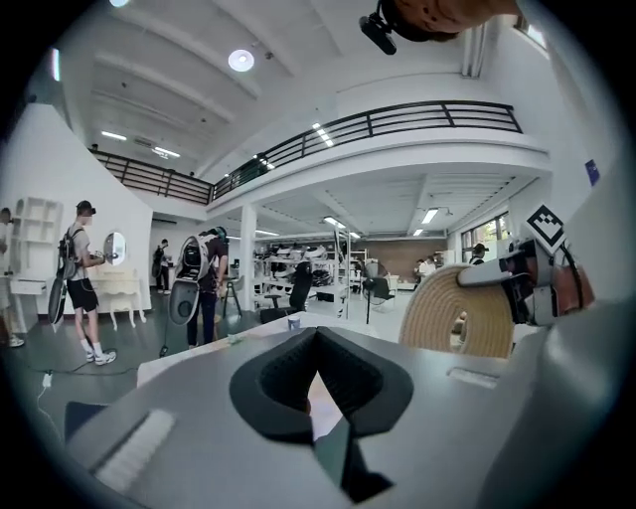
Of the spot at (x=417, y=167) and the spot at (x=187, y=259), the lower depth value goes to the spot at (x=187, y=259).
The estimated depth of the spot at (x=397, y=122) from the camera is 1.70 m.
Measured from the camera, the spot at (x=280, y=329) is 0.89 m away.
The spot at (x=271, y=117) appears at a camera distance of 3.23 m.
Measured from the camera, the spot at (x=399, y=264) is 5.61 m away.
